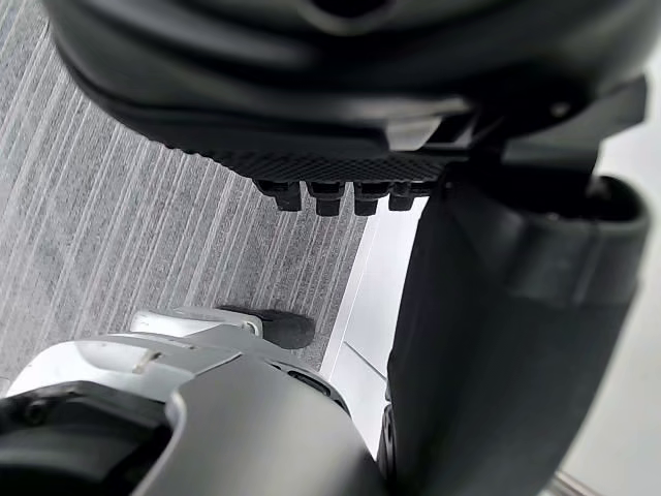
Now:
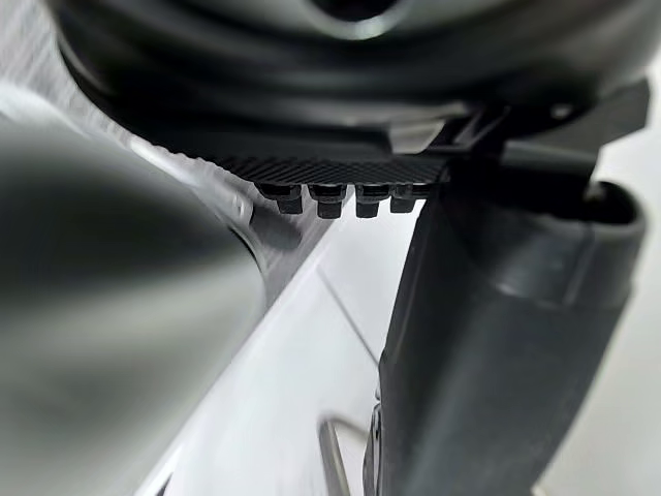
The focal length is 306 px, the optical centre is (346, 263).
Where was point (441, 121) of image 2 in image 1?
on the gripper
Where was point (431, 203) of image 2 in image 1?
on the gripper
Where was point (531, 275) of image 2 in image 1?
on the gripper
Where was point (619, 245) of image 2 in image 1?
on the gripper
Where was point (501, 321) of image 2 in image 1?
on the gripper
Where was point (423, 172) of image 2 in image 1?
on the gripper
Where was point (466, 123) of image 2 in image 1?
on the gripper
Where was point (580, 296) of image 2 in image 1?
on the gripper
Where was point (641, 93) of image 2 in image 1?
on the gripper
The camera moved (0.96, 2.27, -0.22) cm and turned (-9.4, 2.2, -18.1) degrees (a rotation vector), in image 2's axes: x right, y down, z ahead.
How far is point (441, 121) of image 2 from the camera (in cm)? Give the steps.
Same point in image 1: it moves with the camera, so can't triangulate
Estimated depth: about 5.0 cm
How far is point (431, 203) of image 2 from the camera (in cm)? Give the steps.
Same point in image 1: it moves with the camera, so can't triangulate
Estimated depth: about 5.7 cm
